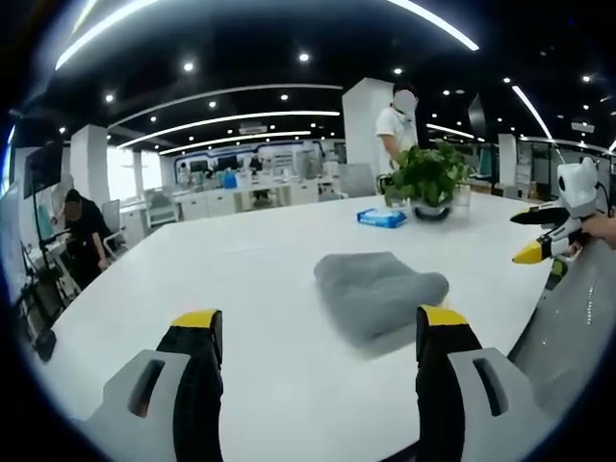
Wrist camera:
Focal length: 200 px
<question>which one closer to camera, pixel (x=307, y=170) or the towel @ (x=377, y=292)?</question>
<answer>towel @ (x=377, y=292)</answer>
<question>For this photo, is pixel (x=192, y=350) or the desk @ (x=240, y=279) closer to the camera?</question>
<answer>pixel (x=192, y=350)</answer>
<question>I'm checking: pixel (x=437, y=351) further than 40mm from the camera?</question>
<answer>Yep.</answer>
